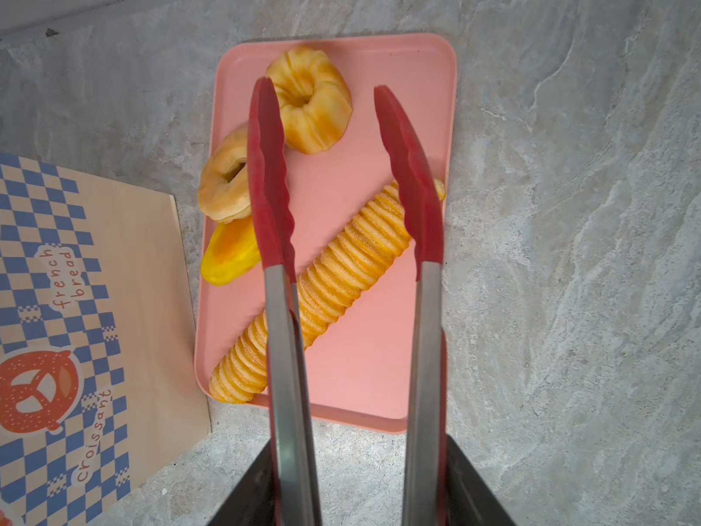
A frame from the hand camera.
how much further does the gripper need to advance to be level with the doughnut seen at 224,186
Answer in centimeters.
~23.7cm
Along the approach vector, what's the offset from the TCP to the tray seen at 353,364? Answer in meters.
~0.188m
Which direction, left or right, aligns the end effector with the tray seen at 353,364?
left
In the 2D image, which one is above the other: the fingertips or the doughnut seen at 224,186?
the doughnut seen at 224,186
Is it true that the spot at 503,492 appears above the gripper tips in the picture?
no
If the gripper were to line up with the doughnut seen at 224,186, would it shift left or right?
left
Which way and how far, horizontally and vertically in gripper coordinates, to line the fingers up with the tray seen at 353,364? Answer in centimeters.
1.0cm to the left / 13.4cm down
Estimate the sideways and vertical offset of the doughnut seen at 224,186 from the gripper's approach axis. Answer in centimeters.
13.8cm to the left / 3.3cm up
